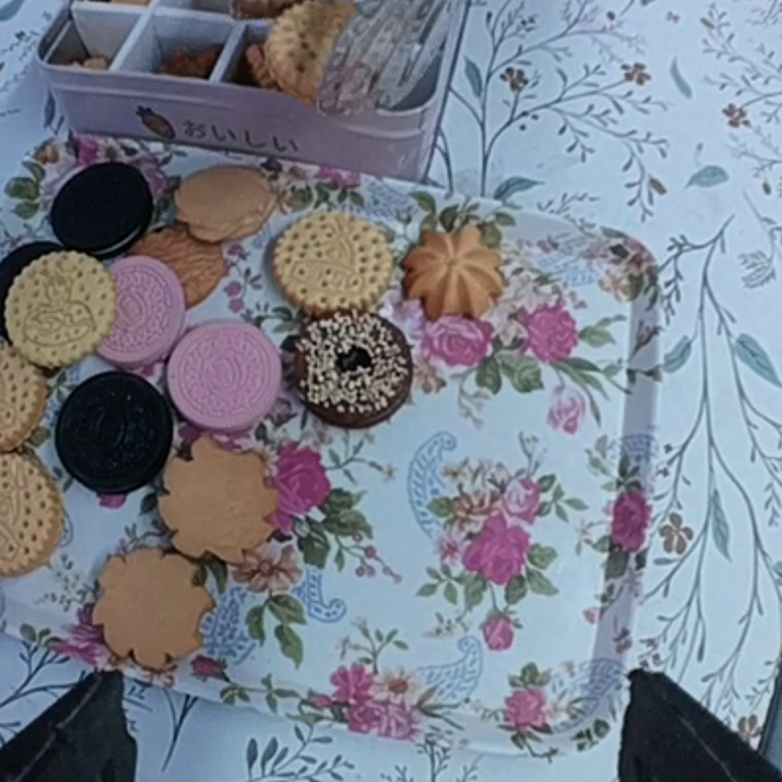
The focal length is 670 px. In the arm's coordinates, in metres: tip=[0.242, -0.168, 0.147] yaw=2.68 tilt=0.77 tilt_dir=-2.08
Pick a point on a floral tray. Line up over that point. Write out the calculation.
Floral tray: at (444, 582)
Going straight down, the gripper lands at: (356, 646)
Error right in the image ≈ 0.032 m
Error up in the image ≈ 0.024 m
Image right, in the arm's axes = (cos(yaw), sin(yaw)) = (cos(2.68), sin(2.68)) = (-0.895, 0.445)
Image up, in the arm's axes = (-sin(yaw), cos(yaw)) = (-0.445, -0.895)
Move = error right × image right + error up × image up = 0.032 × (-0.895, 0.445) + 0.024 × (-0.445, -0.895) = (-0.039, -0.007) m
Goal = tip + move = (0.242, -0.168) + (-0.039, -0.007) = (0.203, -0.175) m
Distance to move = √((-0.039)² + (-0.007)²) = 0.040 m
Lined up already (within 0.02 m)? 0.040 ≥ 0.02, so no
